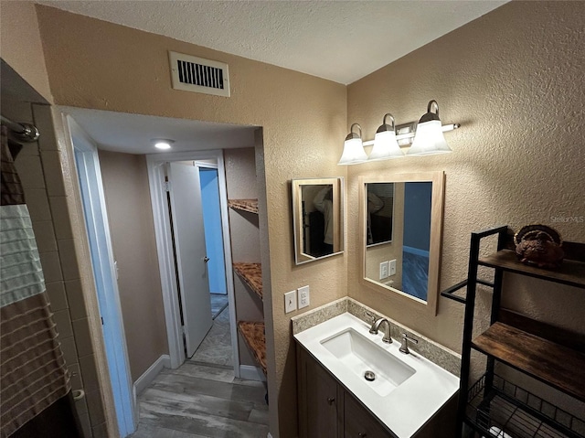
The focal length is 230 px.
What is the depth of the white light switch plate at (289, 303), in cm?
143.3
